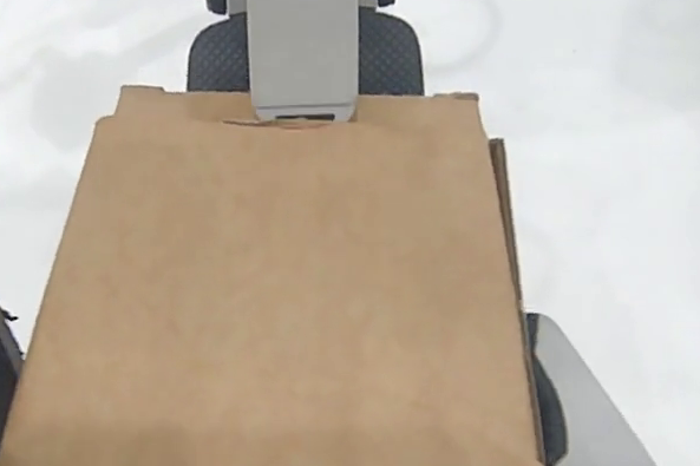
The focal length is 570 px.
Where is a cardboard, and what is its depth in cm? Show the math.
Position in the image: (279, 360)
Edge pixels: (34, 329), (526, 342)
Size in pixels = sqrt((526 - 34)^2 + (342 - 329)^2) = 492 px
True size: about 8.0 cm
Depth = focal length * true size / size in pixels = 570 * 8.0 / 492 = 9.3 cm
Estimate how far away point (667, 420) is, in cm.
16.3
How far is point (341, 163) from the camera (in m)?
0.109
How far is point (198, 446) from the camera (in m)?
0.080
